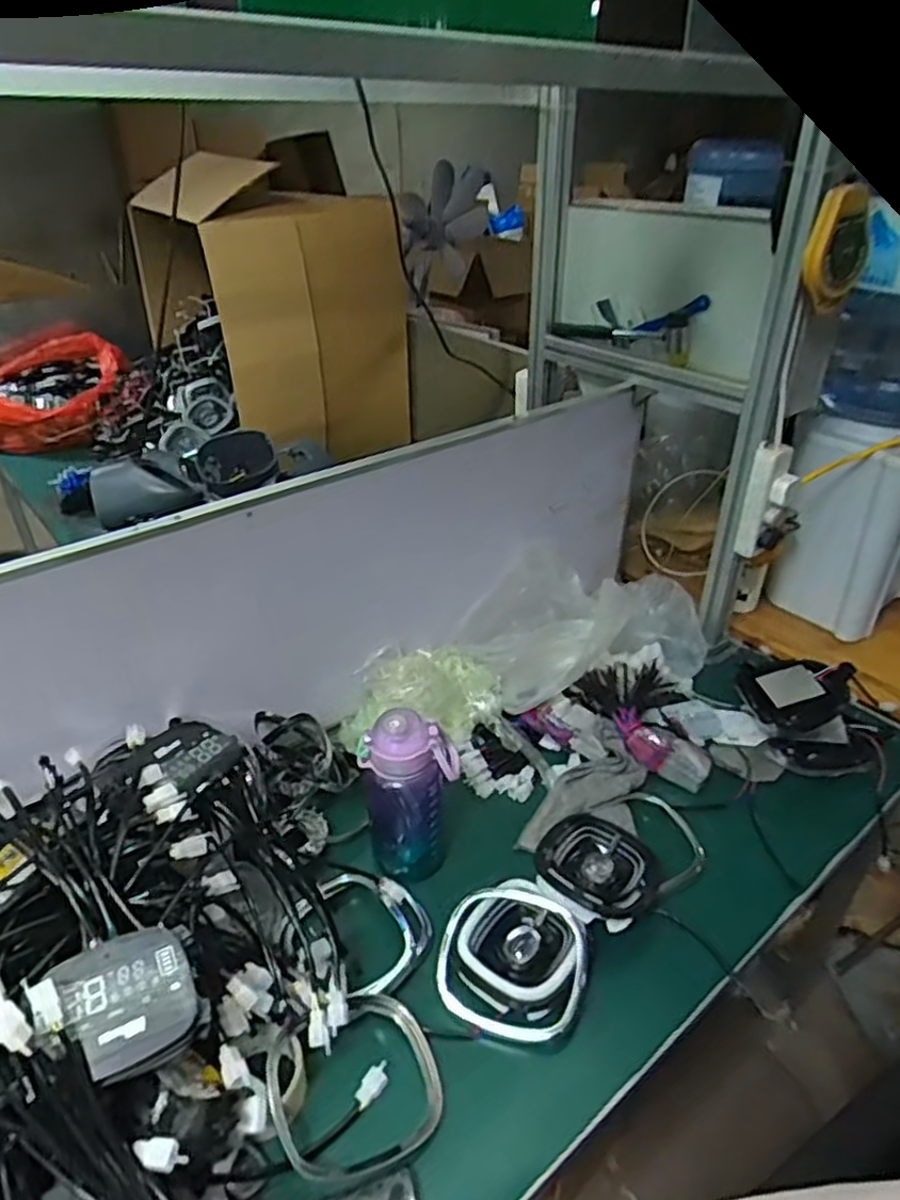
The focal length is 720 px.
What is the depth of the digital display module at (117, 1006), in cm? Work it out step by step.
Edges: (64, 1027), (195, 983)
Physical size ≈ 10.6 cm
Apparent size = sqrt((195 - 64)^2 + (1027 - 983)^2) = 138 px
Distance from the camera = focal length * physical size / apparent size = 720 * 10.6 / 138 = 55.3 cm
